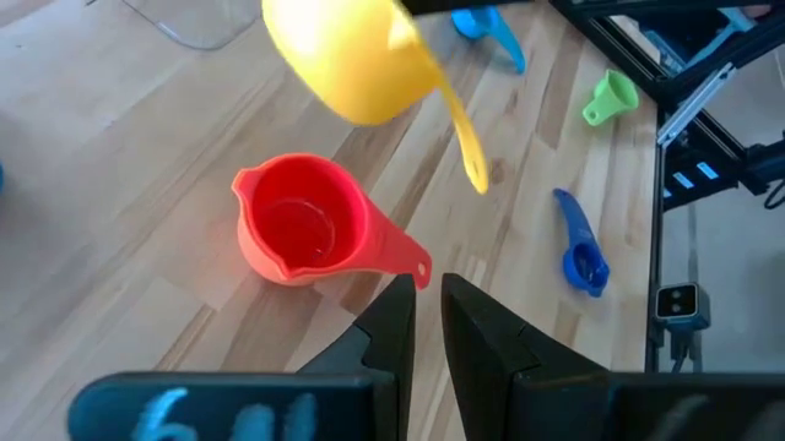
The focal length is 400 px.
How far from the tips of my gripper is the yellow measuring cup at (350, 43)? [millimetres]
84 millimetres

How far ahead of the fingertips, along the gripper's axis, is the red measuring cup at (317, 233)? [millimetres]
184 millimetres

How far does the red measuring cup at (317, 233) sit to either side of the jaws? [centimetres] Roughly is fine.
left by 7 centimetres

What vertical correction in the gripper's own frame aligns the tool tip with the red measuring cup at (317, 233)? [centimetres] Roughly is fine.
down by 5 centimetres

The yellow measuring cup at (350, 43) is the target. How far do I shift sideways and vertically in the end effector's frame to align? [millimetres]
left by 25 millimetres / up by 67 millimetres

